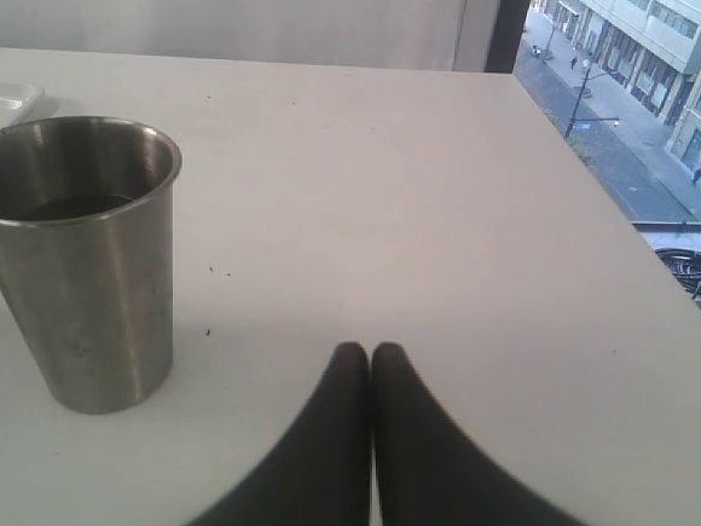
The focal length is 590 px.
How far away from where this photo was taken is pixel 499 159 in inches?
21.99

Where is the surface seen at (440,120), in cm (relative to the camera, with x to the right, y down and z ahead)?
(9.4, -14.9, 62.0)

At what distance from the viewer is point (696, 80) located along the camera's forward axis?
1.951m

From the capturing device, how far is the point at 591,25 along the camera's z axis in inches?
92.11

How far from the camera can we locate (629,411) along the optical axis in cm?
32.8

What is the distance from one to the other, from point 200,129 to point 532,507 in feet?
1.795

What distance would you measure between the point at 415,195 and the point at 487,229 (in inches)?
2.74

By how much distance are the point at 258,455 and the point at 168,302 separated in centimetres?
8.7

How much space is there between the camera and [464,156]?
55.8cm

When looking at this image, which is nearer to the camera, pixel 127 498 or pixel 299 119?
pixel 127 498

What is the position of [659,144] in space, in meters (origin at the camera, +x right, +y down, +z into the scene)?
(1.092, -0.420, 2.105)

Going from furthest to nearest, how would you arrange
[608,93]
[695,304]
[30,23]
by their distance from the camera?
[608,93] → [30,23] → [695,304]

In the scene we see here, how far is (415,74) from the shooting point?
72.1 cm

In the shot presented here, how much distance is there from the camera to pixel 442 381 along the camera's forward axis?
33.5cm

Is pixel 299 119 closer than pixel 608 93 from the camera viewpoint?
Yes

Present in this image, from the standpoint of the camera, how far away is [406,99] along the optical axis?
65.8cm

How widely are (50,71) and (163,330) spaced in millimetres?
484

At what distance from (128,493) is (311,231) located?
0.223 m

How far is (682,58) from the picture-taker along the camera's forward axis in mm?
1993

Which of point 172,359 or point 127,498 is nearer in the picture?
point 127,498

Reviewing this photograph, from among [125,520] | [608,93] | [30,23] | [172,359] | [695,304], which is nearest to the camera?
[125,520]

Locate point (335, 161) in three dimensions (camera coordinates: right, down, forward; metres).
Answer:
(-0.014, -0.091, 0.532)

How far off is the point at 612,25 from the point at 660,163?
0.607m
